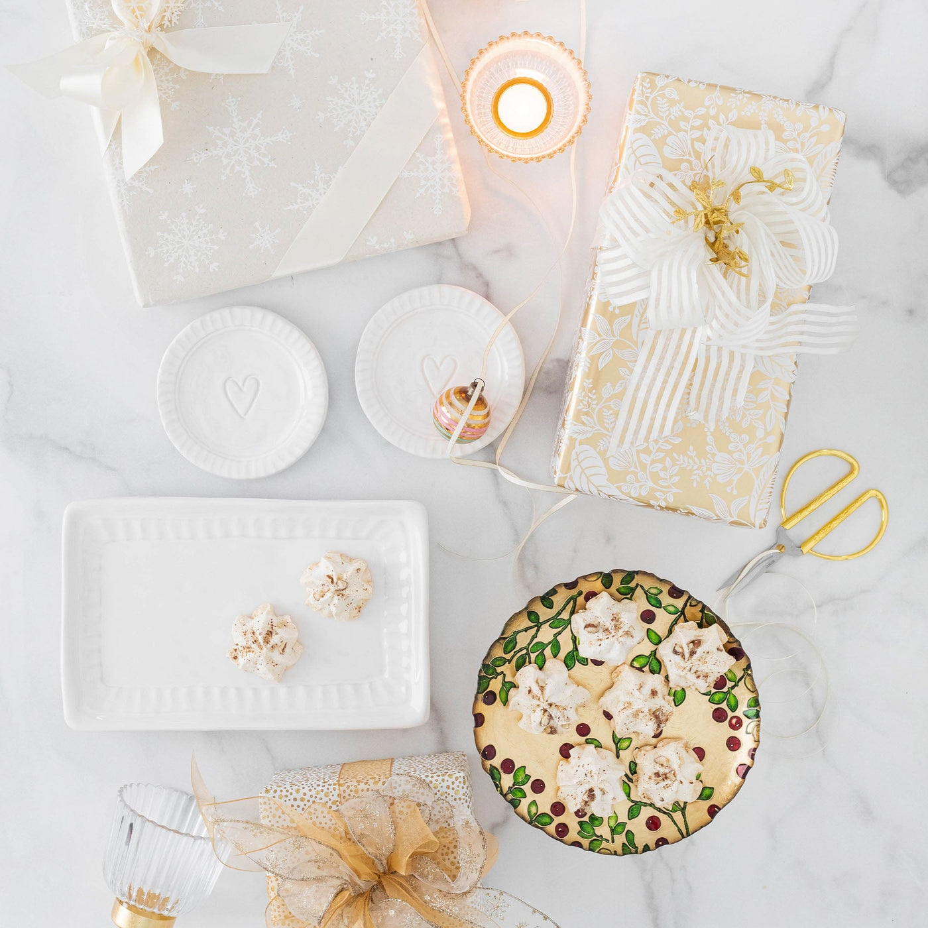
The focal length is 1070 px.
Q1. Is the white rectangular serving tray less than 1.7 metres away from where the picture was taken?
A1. yes

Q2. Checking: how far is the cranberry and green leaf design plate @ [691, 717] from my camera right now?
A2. 0.755 metres from the camera.

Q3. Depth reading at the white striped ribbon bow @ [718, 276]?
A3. About 0.731 metres.

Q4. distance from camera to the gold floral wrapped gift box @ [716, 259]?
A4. Its depth is about 0.732 metres.

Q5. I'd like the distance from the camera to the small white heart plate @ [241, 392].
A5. It's 0.847 metres away.

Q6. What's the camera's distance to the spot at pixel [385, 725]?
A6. It's 0.834 metres away.

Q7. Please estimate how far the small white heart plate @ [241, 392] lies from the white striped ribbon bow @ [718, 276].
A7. Just about 0.377 metres.

